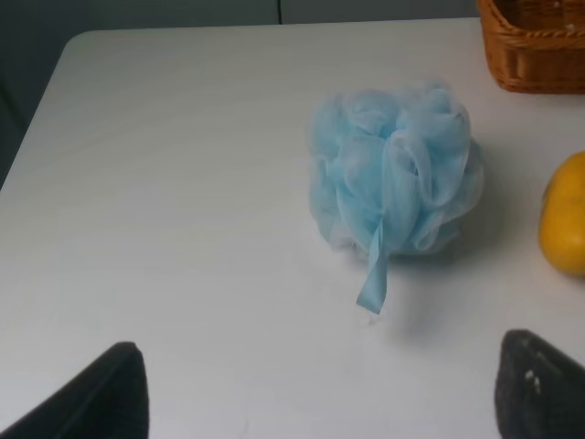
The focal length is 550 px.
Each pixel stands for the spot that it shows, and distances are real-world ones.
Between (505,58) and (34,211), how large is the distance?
449mm

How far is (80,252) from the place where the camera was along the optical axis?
465 mm

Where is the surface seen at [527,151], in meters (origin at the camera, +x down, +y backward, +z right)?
(-0.066, -0.520, 0.214)

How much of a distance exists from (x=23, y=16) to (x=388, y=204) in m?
0.583

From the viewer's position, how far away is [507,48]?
1.651ft

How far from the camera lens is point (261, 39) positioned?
0.642 m

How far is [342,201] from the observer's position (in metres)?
0.402

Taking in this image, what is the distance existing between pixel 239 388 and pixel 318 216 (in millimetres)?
138

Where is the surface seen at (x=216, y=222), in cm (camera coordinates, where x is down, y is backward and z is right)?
(0.0, -48.2, -7.1)

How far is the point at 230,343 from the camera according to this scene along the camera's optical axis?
41.1 centimetres

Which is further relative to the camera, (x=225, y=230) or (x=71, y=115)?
(x=71, y=115)

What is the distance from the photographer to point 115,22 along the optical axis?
2.408 feet

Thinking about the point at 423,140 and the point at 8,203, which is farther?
the point at 8,203

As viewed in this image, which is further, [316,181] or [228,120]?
[228,120]

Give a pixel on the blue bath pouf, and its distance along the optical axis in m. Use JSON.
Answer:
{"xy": [394, 168], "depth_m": 0.381}

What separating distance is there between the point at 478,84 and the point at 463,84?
15 millimetres

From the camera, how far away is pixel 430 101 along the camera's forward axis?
1.322 ft

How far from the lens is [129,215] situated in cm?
48.9
